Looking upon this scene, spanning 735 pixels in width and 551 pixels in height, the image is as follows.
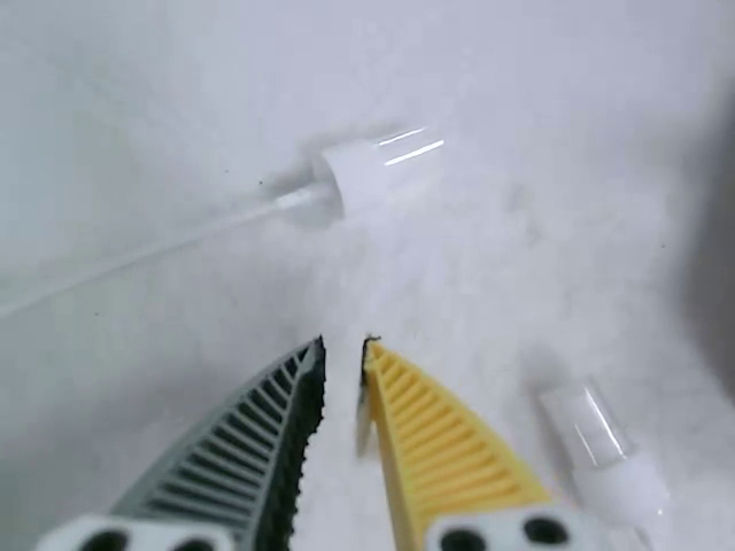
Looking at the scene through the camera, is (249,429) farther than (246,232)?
No

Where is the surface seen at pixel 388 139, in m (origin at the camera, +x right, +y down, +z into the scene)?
(0.007, -0.046, 0.173)

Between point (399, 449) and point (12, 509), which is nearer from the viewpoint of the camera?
point (399, 449)

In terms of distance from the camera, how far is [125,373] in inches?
6.07

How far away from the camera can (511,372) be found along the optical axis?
0.161 m

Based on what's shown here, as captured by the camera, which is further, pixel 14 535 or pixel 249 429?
pixel 14 535

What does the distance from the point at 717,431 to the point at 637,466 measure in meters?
0.029

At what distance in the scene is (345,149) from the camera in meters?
0.162

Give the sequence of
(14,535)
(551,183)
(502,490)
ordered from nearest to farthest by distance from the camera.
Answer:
(502,490) → (14,535) → (551,183)

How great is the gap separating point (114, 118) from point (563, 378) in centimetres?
17.2

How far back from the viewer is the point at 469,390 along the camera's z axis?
158 millimetres

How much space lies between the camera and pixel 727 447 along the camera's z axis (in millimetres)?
159

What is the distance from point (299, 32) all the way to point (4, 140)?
4.26 inches

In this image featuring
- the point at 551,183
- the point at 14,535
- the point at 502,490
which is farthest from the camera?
the point at 551,183

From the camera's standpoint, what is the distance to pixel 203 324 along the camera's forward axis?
15.9cm

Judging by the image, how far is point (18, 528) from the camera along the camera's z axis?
141mm

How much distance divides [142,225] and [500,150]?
12.3cm

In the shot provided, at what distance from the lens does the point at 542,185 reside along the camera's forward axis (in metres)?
0.180

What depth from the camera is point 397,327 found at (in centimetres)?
16.3

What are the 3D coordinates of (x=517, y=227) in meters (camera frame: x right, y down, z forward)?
(0.050, -0.017, 0.175)

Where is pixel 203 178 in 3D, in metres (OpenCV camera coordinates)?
(-0.055, -0.033, 0.174)

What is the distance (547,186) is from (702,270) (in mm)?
58

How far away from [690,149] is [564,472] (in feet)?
0.408
